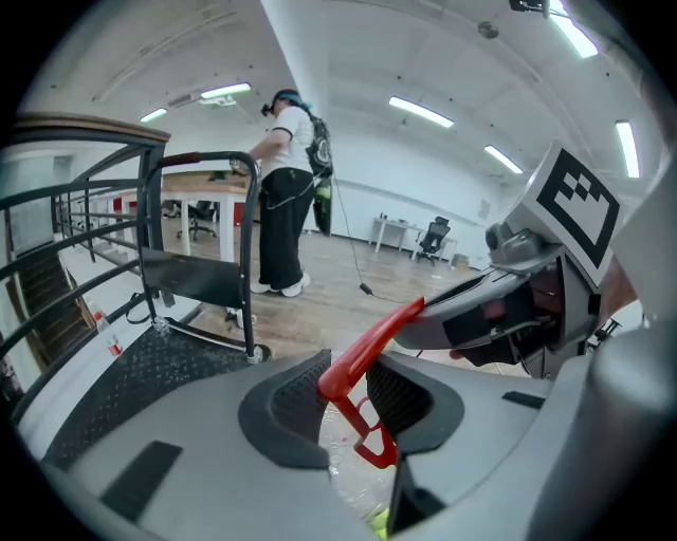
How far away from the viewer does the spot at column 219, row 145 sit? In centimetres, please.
317.1 cm.
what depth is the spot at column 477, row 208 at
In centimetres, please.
387.6 cm.
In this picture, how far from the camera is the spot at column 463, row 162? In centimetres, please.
335.8 cm.
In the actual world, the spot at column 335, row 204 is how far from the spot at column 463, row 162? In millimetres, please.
3827 mm.
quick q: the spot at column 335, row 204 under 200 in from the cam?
Yes.
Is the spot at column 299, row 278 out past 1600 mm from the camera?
No.
